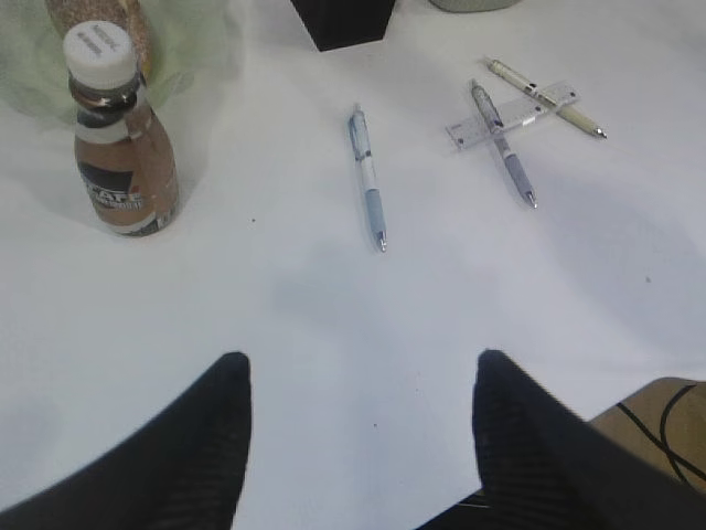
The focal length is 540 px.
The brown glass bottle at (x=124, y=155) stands 6.5 in high.
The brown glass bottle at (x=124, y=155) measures 1.9 in across.
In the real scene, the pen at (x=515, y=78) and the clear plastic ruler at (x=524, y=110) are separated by 1.4 in, point to point.
